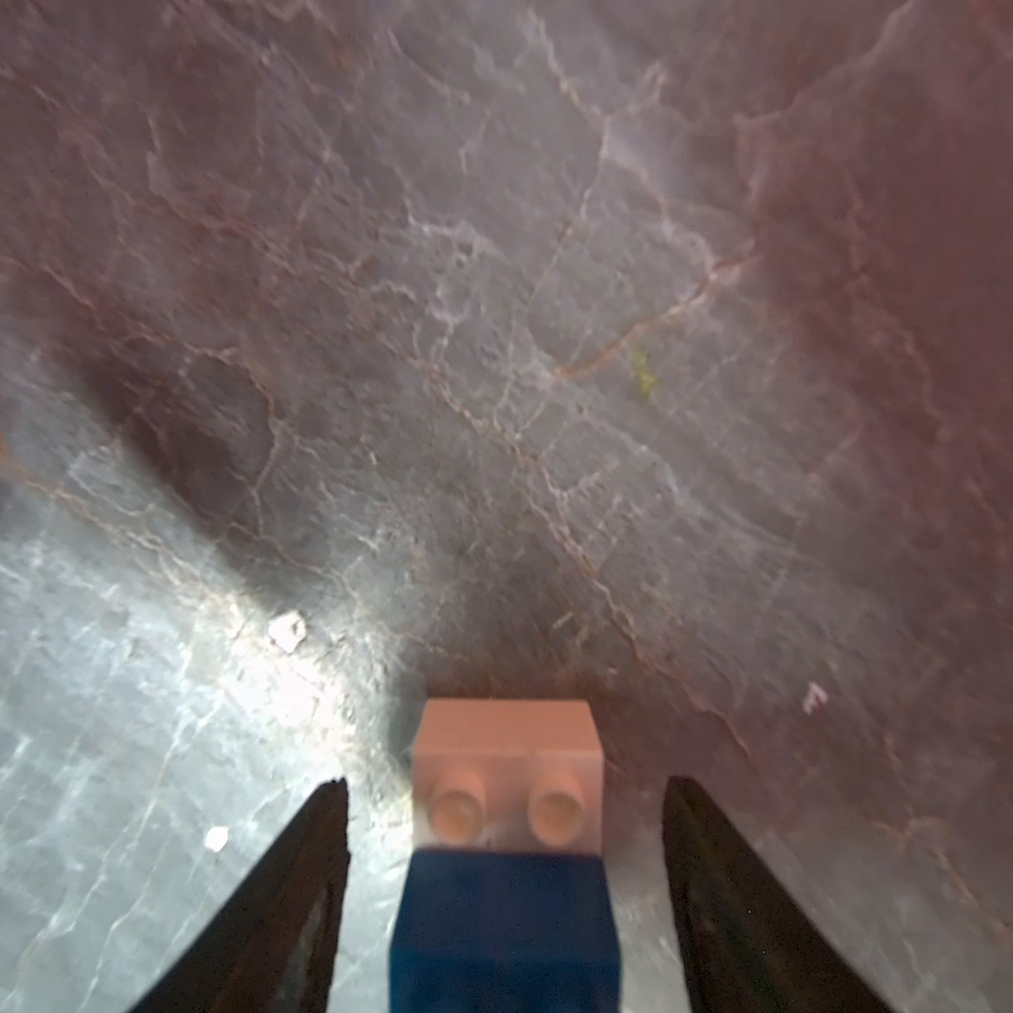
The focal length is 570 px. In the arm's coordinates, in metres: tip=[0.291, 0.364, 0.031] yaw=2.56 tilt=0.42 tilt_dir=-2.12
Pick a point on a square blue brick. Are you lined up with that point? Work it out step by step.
Square blue brick: pixel (505, 940)
Where the gripper would land: (501, 821)
Error right in the picture ≈ 0.002 m
Error up in the picture ≈ -0.006 m
Picture right, in the arm's axes = (cos(yaw), sin(yaw)) = (cos(2.56), sin(2.56)) = (-0.836, 0.549)
Picture up, in the arm's axes = (-sin(yaw), cos(yaw)) = (-0.549, -0.836)
Move = error right · picture right + error up · picture up = 0.002 · (-0.836, 0.549) + (-0.006) · (-0.549, -0.836) = (0.002, 0.006) m
Target = tip + move = (0.291, 0.364) + (0.002, 0.006) = (0.293, 0.370) m
Length of the move = √(0.002² + 0.006²) = 0.006 m
Lined up (within 0.02 m)? 0.006 < 0.02, so yes
